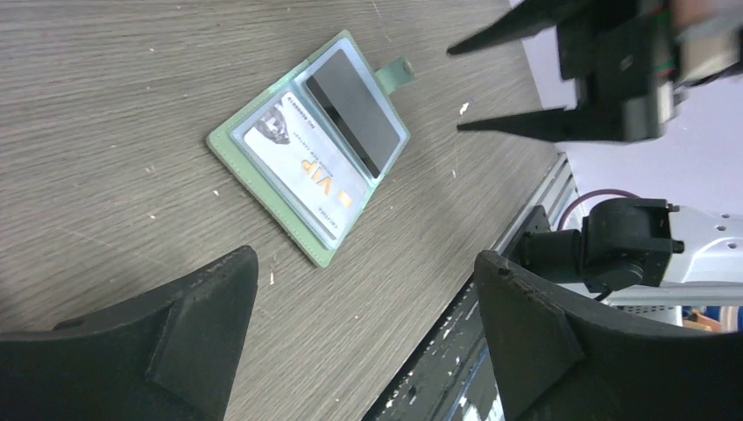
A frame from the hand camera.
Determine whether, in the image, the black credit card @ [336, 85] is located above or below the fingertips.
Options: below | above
above
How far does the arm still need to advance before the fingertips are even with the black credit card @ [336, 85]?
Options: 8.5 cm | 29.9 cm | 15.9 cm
15.9 cm
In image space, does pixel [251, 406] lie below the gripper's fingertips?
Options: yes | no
yes
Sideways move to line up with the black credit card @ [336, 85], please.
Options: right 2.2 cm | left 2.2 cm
left 2.2 cm
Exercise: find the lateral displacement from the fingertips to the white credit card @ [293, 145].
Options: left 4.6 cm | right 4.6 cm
left 4.6 cm
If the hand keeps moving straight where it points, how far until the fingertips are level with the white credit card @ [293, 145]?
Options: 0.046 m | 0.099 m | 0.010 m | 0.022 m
0.099 m
